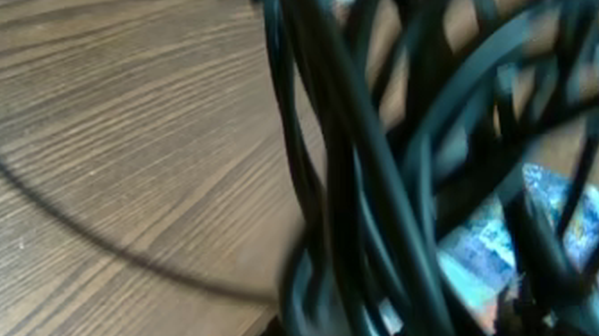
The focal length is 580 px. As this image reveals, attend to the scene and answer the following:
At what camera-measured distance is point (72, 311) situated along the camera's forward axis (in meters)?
0.278

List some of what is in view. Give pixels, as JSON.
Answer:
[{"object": "coil", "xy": [449, 149]}]

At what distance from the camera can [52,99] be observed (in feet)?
0.713

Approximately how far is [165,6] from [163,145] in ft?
0.243

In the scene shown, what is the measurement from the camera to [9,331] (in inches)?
9.69

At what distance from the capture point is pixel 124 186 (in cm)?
27.7

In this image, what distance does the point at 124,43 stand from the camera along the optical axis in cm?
24.0

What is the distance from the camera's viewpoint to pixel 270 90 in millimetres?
369

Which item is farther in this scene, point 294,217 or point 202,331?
point 294,217

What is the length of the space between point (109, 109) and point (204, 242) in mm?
141

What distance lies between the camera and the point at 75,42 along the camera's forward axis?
0.216m

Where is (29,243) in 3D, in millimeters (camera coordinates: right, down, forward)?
(-113, 32, 237)

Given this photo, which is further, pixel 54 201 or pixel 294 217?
pixel 294 217

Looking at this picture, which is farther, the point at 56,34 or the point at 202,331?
the point at 202,331

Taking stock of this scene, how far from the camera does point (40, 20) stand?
0.198 m

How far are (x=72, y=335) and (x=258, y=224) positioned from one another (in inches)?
6.69

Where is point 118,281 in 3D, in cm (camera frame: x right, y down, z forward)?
(-9.5, 5.9, 30.3)

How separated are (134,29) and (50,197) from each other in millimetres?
80
